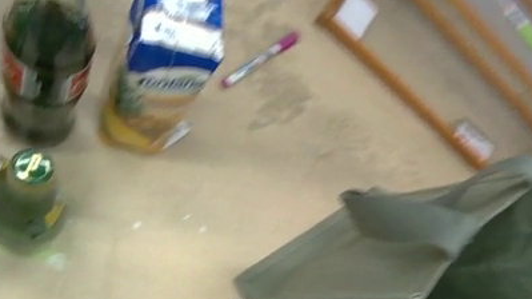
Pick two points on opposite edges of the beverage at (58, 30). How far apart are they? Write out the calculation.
True size ≈ 5.7 cm
Opposite edges: (3, 30), (92, 30)
Size in pixels = 92 - 3 = 89 px
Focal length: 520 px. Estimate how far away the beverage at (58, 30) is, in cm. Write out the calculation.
Depth = focal length · true size / size in pixels = 520 · 5.7 / 89 = 33.3 cm
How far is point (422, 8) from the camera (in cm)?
83.6
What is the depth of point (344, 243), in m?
0.513
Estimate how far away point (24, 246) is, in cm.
44.8
